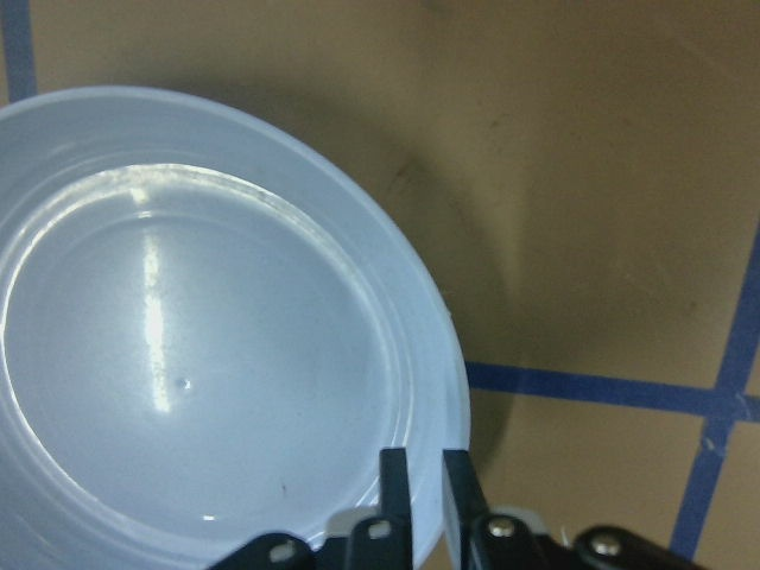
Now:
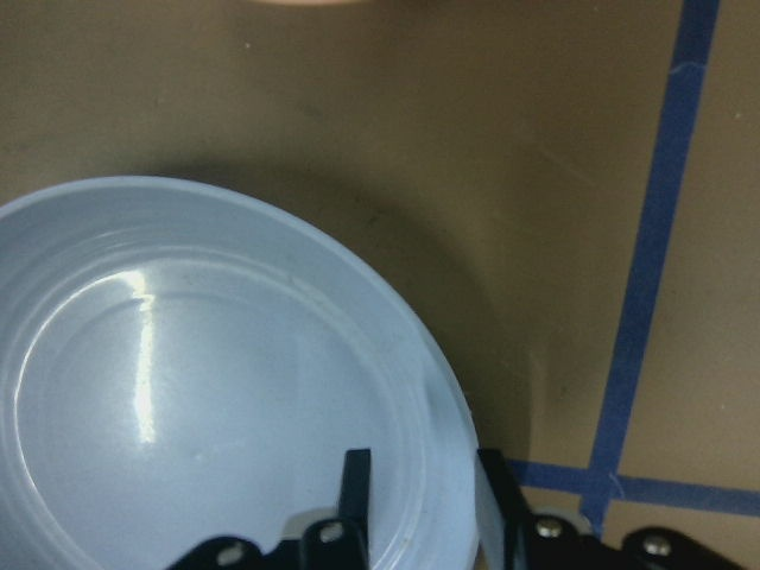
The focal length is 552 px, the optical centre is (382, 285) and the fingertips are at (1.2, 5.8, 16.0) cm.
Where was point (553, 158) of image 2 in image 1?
[700, 49]
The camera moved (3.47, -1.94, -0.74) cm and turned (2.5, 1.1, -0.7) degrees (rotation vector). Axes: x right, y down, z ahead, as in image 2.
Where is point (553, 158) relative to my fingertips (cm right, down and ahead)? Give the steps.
Same point in image 1: (700, 49)
Lens distortion: small
With the camera's turn undone = (700, 49) rotated by (-2.5, -1.1, 0.7) degrees = (683, 83)
Shift in x = 683 - 553 = 130 px
Pixels from centre = 683 - 382 = 301 px
Depth = (focal length * move right - pixels from centre * move ahead) / shift = (552 * 3.47 - 301 * (-0.74)) / 130 = (1915.44 - (-222.74)) / 130 = 2138.18 / 130 = 16.4 cm
Right of the camera = (x - centre x) * depth / focal length = (553 - 382) * 16.4 / 552 = 5.1 cm
Down from the camera = (y - centre y) * depth / focal length = (158 - 285) * 16.4 / 552 = -3.8 cm
Offset = (right, down, depth) - fingertips = (5.1, -3.8, 16.4) - (1.2, 5.8, 16.0) = (3.9, -9.6, 0.4) cm
Between the fingers? no
